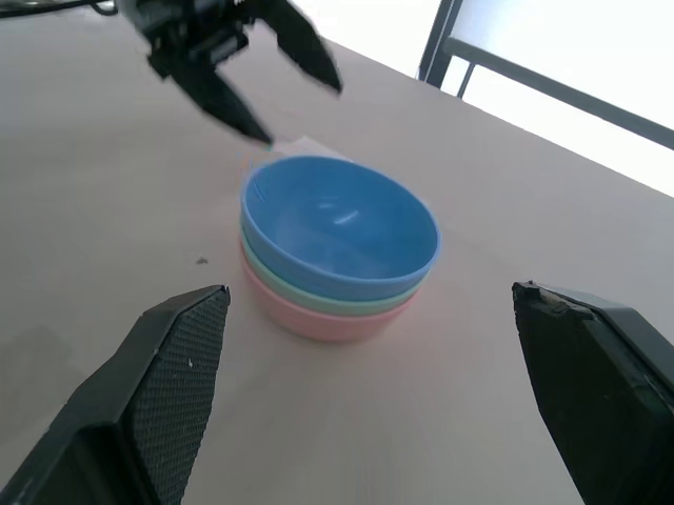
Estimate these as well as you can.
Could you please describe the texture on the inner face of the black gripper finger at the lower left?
It has a fine, mesh-like textured pattern.

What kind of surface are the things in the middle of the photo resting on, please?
A plain, light greyish tabletop.

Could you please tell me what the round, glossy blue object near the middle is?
A blue bowl.

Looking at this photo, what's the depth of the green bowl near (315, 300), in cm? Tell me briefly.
About 23.9 centimetres from the camera.

